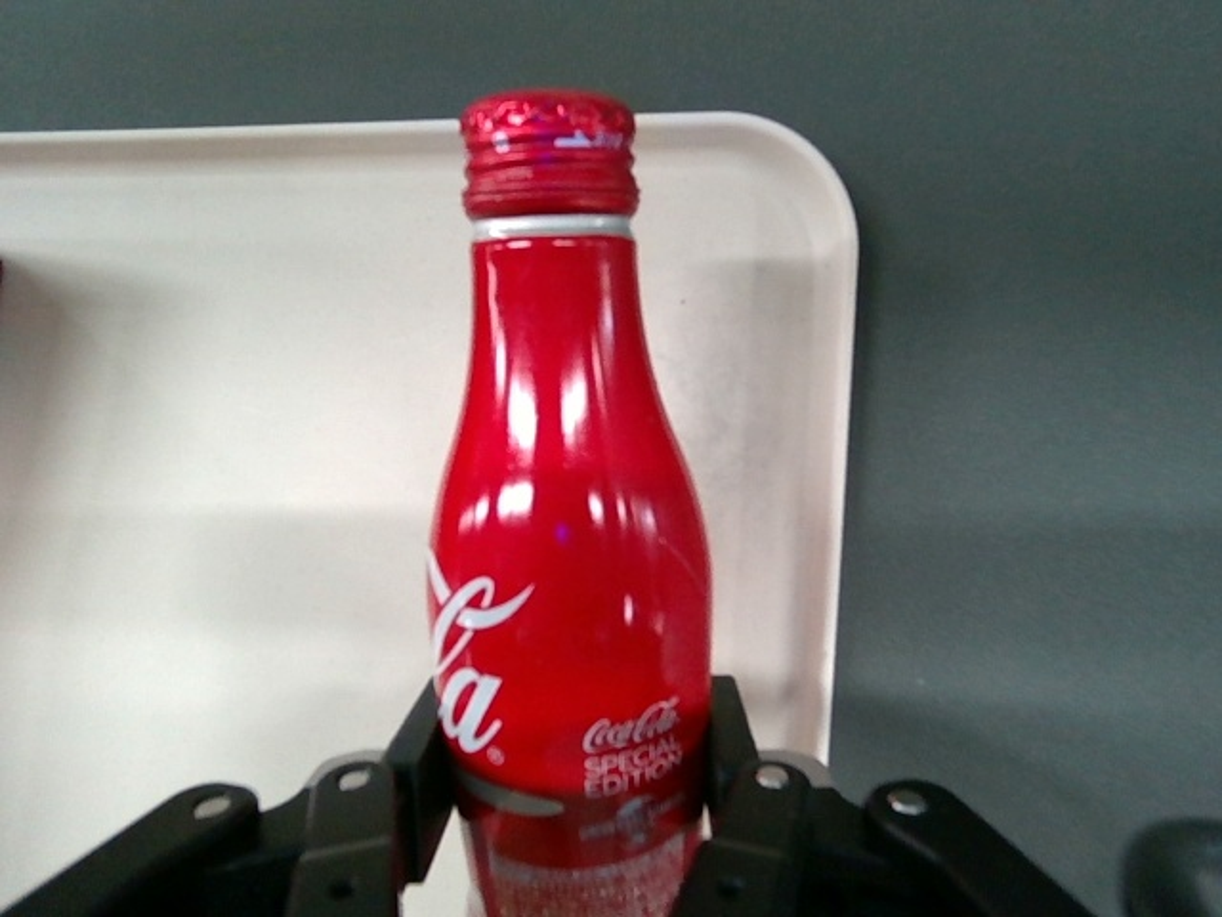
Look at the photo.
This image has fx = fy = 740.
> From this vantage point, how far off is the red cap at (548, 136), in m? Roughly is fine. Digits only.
0.10
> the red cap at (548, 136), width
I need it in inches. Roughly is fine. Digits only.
1
